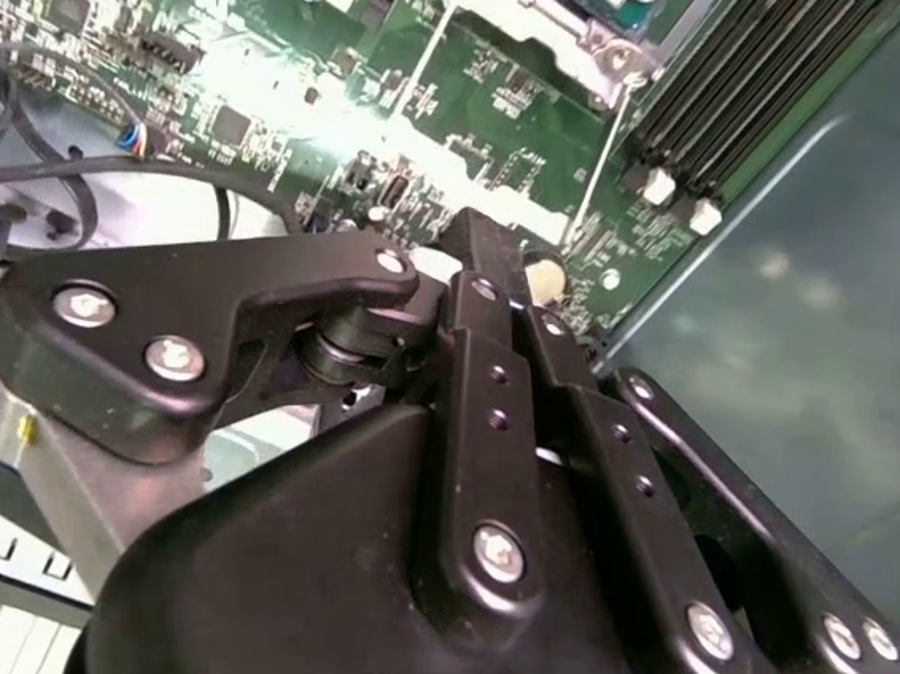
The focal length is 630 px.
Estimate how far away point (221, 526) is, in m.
0.061
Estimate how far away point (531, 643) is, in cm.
6.6
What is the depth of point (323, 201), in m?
0.228
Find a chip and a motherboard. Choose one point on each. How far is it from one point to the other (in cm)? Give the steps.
Chip: at (67, 8), depth ≈ 19.6 cm
Motherboard: at (589, 85), depth ≈ 19.5 cm
Difference across the image ≈ 16.6 cm
Depth difference = 19.6 − 19.5 = 0.1 cm
Straight-line distance = √(difference across the image² + depth difference²) = √(16.6² + 0.1²) = 16.6 cm
